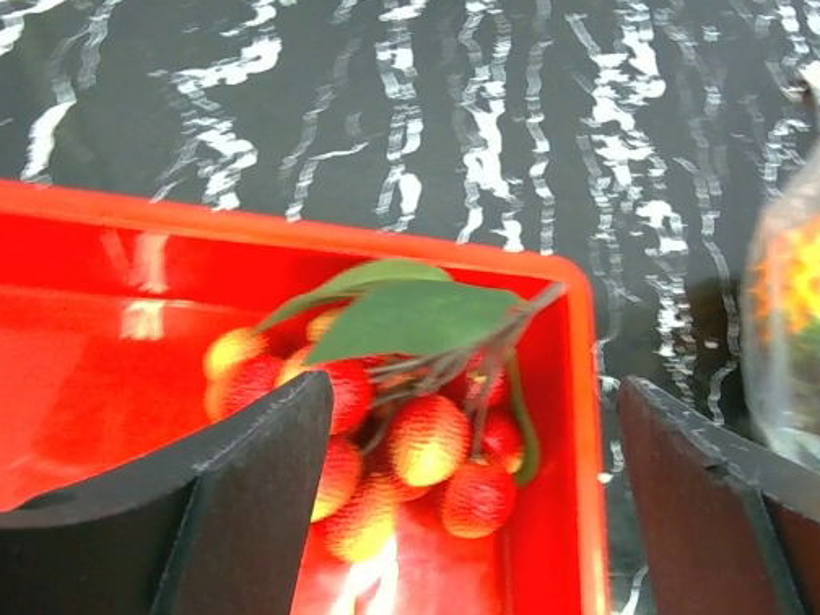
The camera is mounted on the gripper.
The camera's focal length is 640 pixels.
### Would you need to add to the tray located at (98,295)'s x-coordinate to reach the centre's x? Answer in JSON.
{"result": "yes"}

### Panning which way, left or right, would be sensible if you want the tray located at (98,295) centred in the shot? Answer in JSON.
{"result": "left"}

